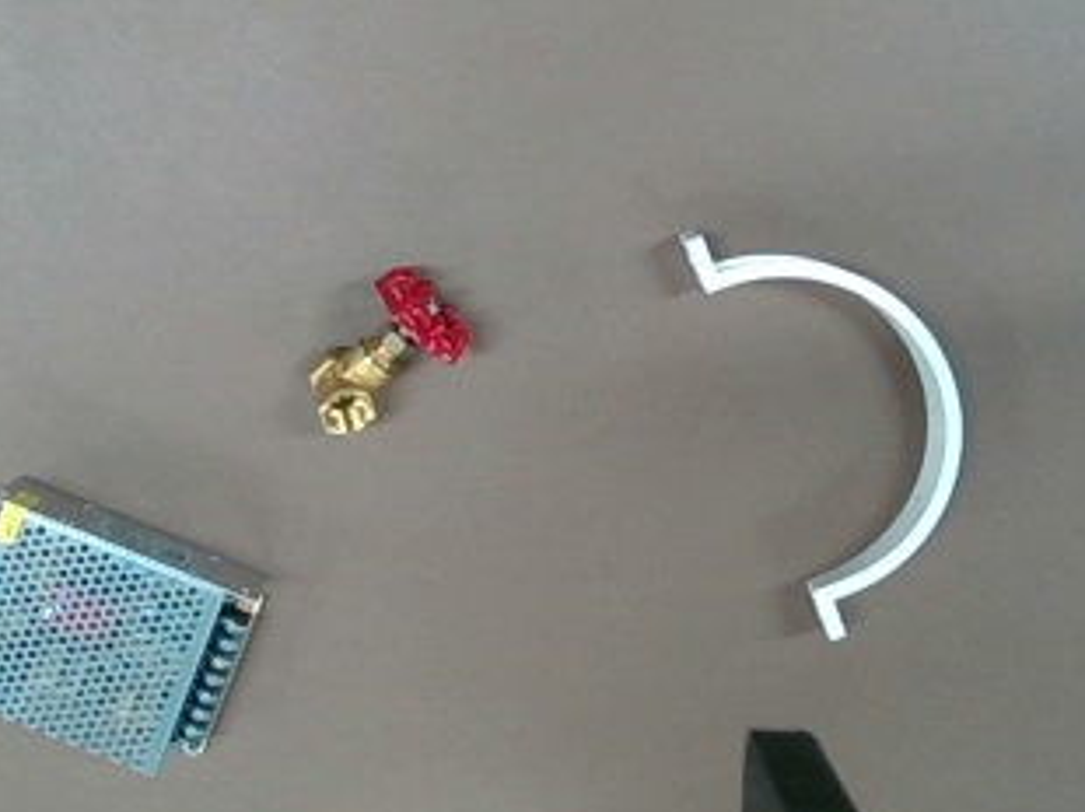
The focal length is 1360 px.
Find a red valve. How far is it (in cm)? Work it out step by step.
Location: (425, 313)
Edge pixels: (387, 275), (461, 359)
Size in pixels = sqrt((461 - 387)^2 + (359 - 275)^2) = 112 px
Physical size ≈ 5.0 cm
Depth = focal length * physical size / size in pixels = 1360 * 5.0 / 112 = 60.7 cm
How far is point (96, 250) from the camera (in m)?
0.64
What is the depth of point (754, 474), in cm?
63.8
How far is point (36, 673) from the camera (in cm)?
63.7
